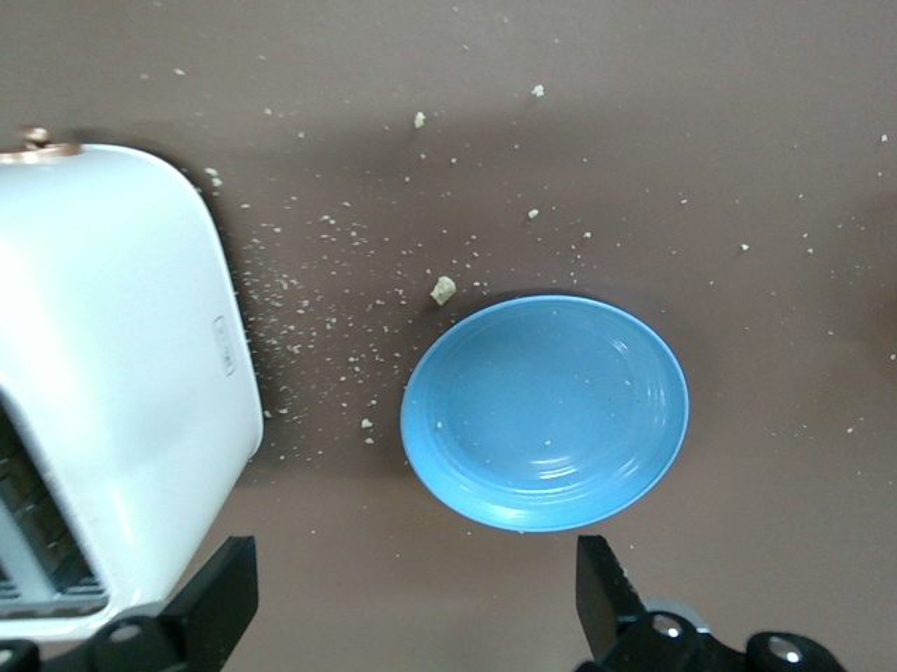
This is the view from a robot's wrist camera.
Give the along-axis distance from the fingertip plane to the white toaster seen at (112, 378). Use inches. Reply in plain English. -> In the gripper's forward direction, the gap from the tips to the white toaster seen at (112, 378) measures 3 in.
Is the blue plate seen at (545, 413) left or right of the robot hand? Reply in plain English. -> With the gripper as reference, the blue plate seen at (545, 413) sits to the right.
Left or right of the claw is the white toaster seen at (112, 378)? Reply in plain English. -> With respect to the fingers, the white toaster seen at (112, 378) is located on the left.
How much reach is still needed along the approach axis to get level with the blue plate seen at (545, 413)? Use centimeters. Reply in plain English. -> For the fingertips to be even with the blue plate seen at (545, 413), the arm must advance 23 cm.
